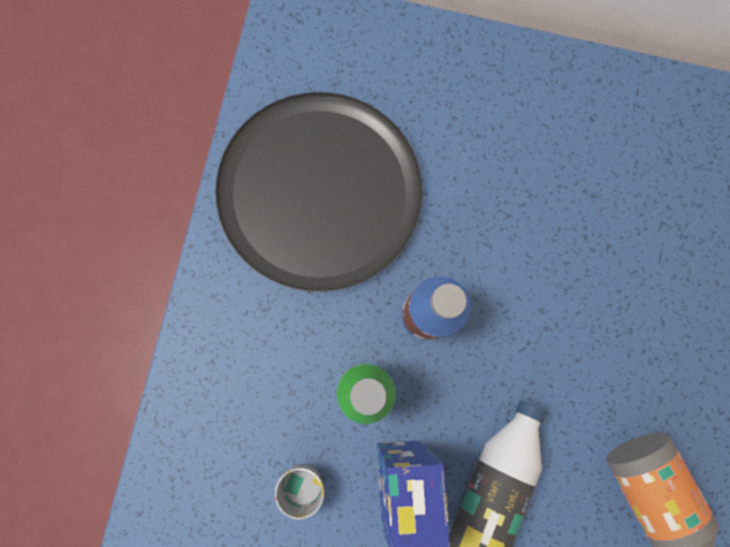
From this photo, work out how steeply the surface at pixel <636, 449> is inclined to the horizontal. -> 90°
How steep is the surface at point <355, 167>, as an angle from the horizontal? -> 0°
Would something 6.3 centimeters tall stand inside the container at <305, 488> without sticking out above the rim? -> nope
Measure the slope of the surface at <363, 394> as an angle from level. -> 0°
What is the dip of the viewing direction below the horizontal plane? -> 81°
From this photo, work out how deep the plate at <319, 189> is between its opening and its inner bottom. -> 1.3 centimeters
